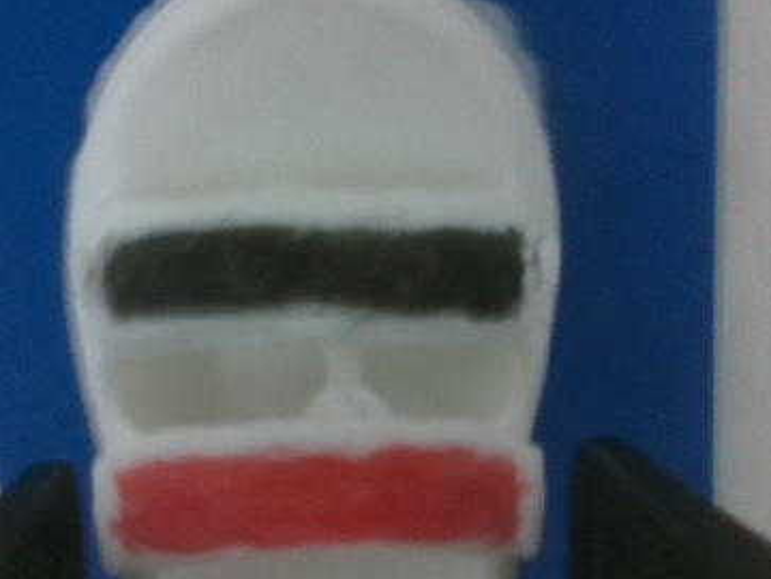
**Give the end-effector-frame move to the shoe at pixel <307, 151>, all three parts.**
left: 4 millimeters, up: 49 millimeters, back: 5 millimeters

